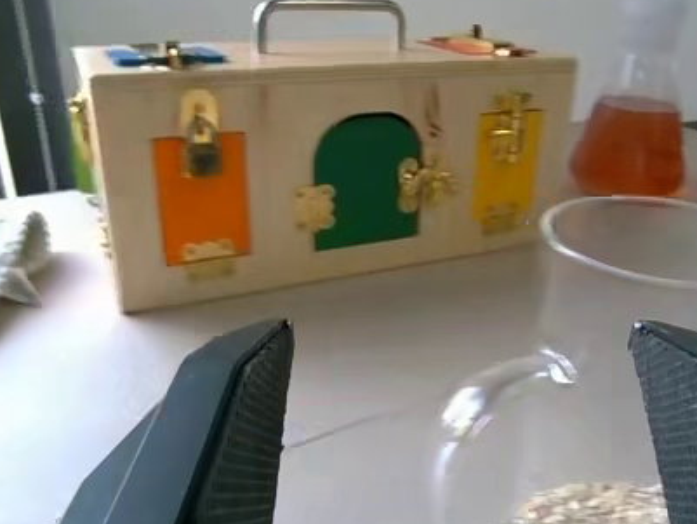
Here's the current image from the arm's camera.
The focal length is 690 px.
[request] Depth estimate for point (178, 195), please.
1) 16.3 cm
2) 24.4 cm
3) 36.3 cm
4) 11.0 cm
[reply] 3
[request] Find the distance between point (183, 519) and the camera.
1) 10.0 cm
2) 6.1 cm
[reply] 2
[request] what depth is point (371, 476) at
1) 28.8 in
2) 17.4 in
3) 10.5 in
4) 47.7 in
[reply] 3
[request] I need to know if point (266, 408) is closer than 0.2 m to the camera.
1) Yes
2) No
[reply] 1
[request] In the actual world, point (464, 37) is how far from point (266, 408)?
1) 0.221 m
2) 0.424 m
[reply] 2
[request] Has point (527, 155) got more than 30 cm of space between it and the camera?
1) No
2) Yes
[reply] 2
